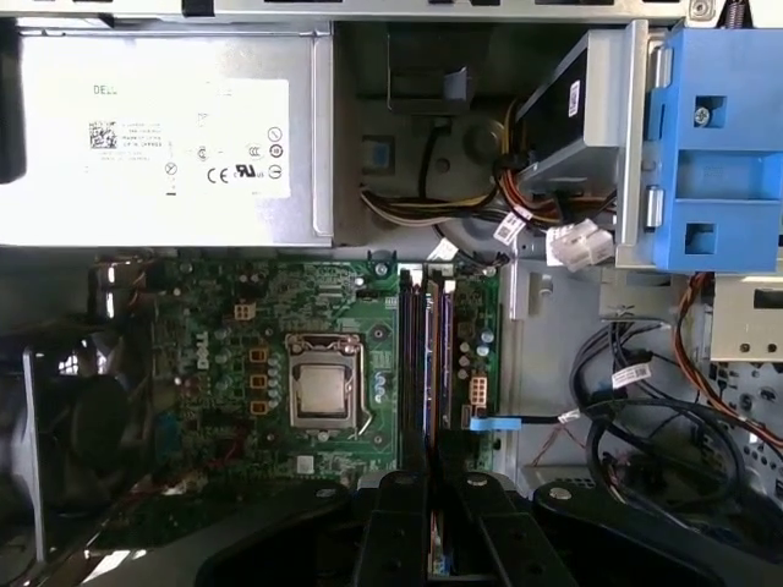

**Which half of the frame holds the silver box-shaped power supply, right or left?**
left

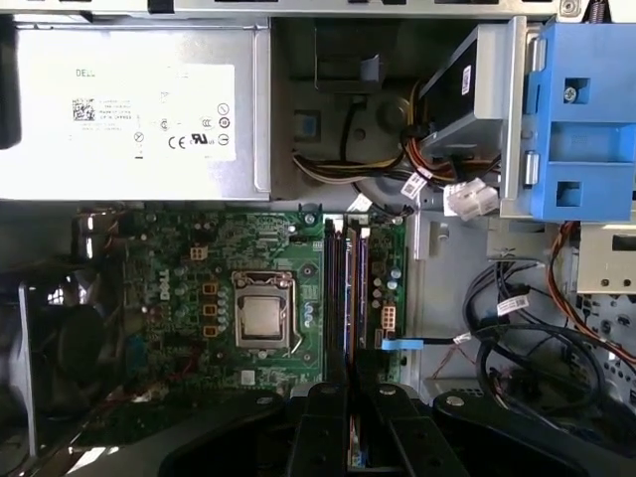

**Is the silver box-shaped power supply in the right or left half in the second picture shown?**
left

